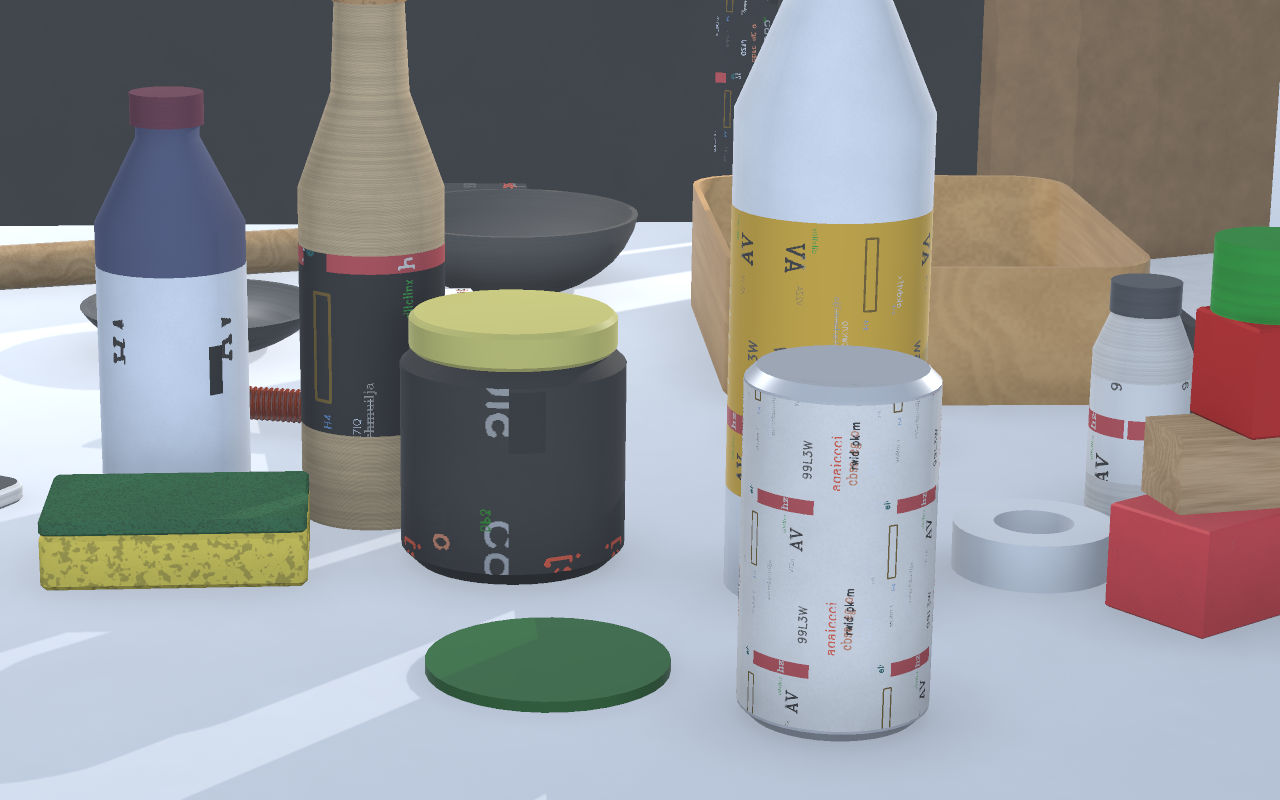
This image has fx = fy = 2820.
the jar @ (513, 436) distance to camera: 107 cm.
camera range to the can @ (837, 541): 92 cm.
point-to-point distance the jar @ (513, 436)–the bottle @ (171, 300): 16 cm.
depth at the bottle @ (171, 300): 114 cm.
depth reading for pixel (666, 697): 98 cm.
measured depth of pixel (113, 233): 114 cm.
